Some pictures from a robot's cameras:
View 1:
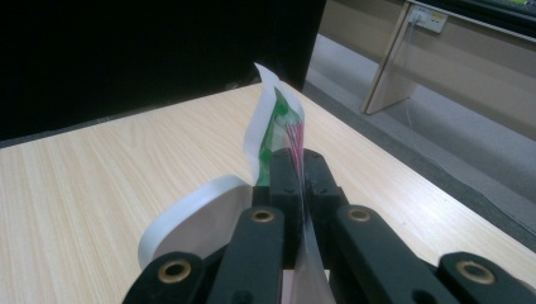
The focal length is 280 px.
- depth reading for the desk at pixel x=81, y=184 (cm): 35.3
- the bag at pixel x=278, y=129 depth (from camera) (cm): 12.6
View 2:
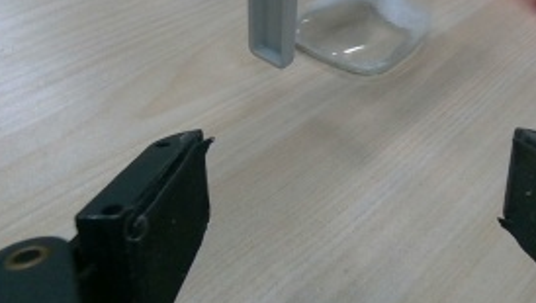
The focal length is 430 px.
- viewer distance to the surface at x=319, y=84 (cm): 21.0
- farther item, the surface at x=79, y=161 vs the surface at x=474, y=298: surface at x=79, y=161
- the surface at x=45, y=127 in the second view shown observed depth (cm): 19.8
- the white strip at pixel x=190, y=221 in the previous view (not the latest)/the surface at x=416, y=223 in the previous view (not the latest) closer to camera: white strip at pixel x=190, y=221 in the previous view (not the latest)
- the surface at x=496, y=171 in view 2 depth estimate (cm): 17.0
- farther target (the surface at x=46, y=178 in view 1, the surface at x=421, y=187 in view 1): surface at x=421, y=187 in view 1
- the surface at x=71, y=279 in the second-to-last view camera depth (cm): 26.8
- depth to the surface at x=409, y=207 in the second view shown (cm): 16.2
